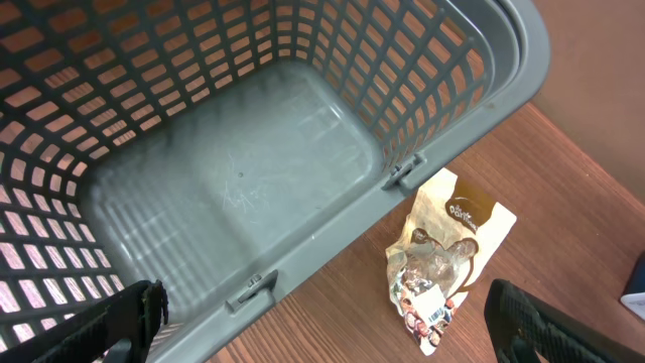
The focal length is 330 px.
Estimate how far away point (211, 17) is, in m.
0.353
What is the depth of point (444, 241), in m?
0.435
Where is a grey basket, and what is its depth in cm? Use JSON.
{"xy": [223, 196], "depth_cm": 42.2}
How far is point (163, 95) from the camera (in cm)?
39.3
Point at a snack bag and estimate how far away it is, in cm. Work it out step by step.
Location: (460, 223)
Opposite edges: (399, 313), (477, 189)
Span in pixels = sqrt((477 - 399)^2 + (313 - 189)^2) = 146 px
Actual span ≈ 19.8 cm
Depth = focal length * actual span / span in pixels = 330 * 19.8 / 146 = 44.8 cm
